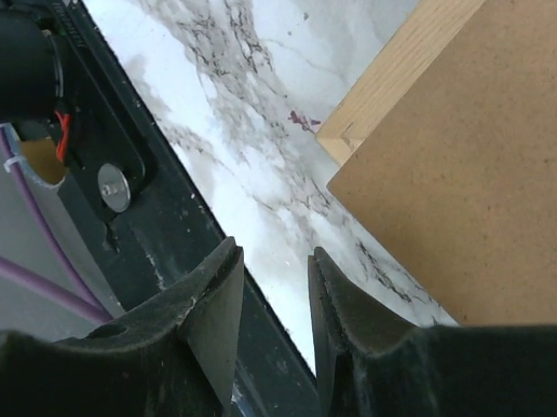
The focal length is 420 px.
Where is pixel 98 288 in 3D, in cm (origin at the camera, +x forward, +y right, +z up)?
(31.2, -13.1, -5.8)

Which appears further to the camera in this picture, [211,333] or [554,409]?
[211,333]

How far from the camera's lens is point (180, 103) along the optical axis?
8.31 inches

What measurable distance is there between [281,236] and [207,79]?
8.0cm

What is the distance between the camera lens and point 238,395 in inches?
9.91

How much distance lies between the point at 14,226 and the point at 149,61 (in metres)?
0.24

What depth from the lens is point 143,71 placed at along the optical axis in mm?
221

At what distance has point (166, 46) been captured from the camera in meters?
0.20

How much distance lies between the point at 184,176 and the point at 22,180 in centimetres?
18.1

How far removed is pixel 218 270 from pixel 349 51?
9.2 cm

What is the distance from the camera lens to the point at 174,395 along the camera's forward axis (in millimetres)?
66

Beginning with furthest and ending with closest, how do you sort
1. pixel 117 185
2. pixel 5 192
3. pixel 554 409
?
pixel 5 192, pixel 117 185, pixel 554 409

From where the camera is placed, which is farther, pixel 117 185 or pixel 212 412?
pixel 117 185

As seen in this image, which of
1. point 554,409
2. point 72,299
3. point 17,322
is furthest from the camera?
point 17,322

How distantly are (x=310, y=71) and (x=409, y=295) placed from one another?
0.10m

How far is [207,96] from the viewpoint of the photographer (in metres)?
0.20

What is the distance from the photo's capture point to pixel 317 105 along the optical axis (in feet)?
0.54

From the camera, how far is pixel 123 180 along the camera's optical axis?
24.4 centimetres

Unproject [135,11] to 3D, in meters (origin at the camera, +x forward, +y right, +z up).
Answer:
(0.211, -0.072, 0.099)

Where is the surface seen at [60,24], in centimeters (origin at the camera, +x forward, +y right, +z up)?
(23.9, -12.3, 10.5)

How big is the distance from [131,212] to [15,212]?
16.1 centimetres

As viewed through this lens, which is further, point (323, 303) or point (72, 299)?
point (72, 299)

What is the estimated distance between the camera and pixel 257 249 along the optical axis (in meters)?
0.21
